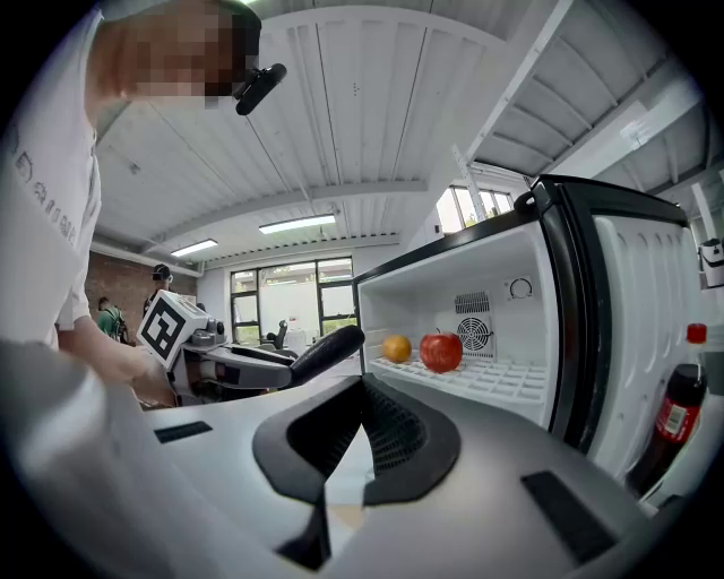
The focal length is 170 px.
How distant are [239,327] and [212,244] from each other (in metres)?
2.26

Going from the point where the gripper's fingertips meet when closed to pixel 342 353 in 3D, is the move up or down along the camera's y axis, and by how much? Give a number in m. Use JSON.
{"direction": "down", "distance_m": 0.029}

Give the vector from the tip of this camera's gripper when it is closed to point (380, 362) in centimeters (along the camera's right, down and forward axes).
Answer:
(4.8, 12.2, 28.4)

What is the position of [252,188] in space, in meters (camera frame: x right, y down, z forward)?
(-1.497, -1.371, 1.877)

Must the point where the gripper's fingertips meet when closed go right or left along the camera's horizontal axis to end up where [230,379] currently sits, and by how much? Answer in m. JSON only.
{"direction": "left", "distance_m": 0.135}

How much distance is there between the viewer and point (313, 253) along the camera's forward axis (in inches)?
148.77

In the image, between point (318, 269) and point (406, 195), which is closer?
point (406, 195)

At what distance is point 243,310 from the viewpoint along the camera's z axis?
147.40 inches

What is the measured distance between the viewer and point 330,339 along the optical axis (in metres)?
0.21

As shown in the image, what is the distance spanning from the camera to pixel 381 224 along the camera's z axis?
3.33m

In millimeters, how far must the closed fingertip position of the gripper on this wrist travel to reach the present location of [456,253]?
199

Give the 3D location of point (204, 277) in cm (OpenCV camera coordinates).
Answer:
(-420.2, -31.7, 354.2)

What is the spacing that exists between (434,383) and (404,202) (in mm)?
2967

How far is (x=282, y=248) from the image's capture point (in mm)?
3698

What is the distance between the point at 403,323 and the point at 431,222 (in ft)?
14.33

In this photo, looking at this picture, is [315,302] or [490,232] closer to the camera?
[490,232]

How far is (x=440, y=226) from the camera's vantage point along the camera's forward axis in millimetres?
4086

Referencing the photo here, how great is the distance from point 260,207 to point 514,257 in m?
2.77

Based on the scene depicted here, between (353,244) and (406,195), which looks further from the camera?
(353,244)

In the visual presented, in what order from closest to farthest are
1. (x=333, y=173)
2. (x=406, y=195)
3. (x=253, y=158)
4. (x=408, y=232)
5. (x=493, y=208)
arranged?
1. (x=253, y=158)
2. (x=333, y=173)
3. (x=406, y=195)
4. (x=408, y=232)
5. (x=493, y=208)

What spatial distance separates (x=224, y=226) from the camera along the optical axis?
2.48 meters

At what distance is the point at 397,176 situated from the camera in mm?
2087

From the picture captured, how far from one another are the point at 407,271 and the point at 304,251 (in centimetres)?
375.0

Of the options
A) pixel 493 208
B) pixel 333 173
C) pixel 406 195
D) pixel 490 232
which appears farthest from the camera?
pixel 493 208

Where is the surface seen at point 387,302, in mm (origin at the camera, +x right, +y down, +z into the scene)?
(65, 35, 464)

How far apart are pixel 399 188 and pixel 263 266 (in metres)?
3.43

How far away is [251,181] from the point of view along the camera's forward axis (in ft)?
5.76
